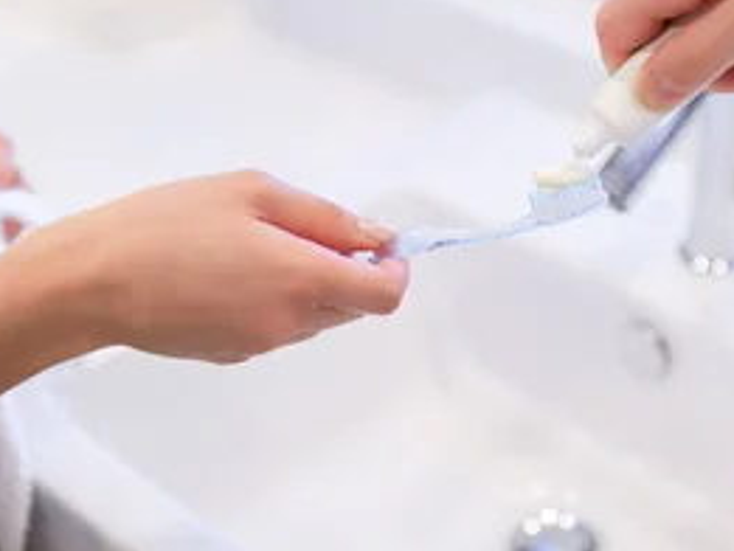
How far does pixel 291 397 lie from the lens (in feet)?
3.18

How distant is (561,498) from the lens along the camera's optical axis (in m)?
0.96

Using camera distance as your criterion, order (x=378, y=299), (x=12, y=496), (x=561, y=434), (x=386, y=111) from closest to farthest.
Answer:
(x=378, y=299) → (x=12, y=496) → (x=561, y=434) → (x=386, y=111)

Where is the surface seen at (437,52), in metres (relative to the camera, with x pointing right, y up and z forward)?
(0.05, 0.17, 1.15)

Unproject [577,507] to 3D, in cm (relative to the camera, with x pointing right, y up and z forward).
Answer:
(14, -15, 95)

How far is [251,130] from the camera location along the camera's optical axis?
3.80ft

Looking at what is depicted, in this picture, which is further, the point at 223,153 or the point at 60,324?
the point at 223,153

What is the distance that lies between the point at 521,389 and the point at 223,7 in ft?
1.67

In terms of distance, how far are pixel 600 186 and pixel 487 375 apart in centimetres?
34

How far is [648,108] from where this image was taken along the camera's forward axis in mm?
631

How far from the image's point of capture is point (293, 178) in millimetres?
1048

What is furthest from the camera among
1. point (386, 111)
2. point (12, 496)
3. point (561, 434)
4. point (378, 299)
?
point (386, 111)

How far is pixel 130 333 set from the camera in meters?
0.60

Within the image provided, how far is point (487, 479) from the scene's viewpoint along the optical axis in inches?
38.3

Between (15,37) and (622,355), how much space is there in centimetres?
66

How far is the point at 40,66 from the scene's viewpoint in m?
1.27

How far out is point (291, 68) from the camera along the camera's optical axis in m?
1.25

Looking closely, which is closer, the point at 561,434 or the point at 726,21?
the point at 726,21

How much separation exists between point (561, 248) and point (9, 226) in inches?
13.5

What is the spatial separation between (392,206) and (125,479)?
29 centimetres

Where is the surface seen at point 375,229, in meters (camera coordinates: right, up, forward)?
(0.00, 0.02, 0.63)

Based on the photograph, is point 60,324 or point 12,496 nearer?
point 60,324

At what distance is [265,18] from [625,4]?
703 millimetres
